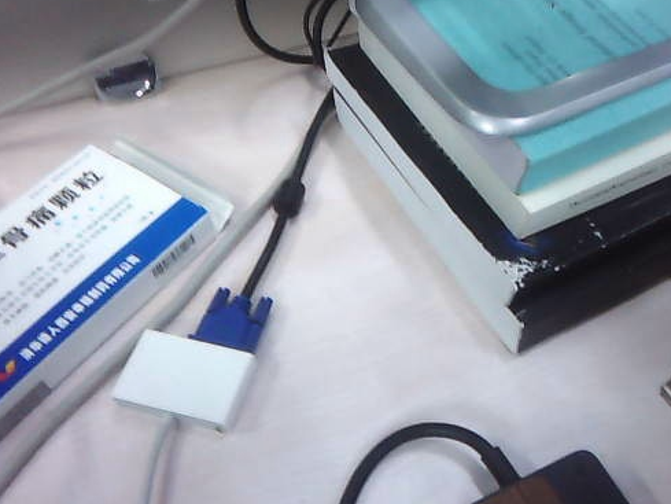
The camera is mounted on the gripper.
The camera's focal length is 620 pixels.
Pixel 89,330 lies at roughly 13.1 in from the camera.
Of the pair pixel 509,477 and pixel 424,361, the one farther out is pixel 424,361.
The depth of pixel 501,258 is 12.3 in.
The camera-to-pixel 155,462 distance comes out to 11.8 in.
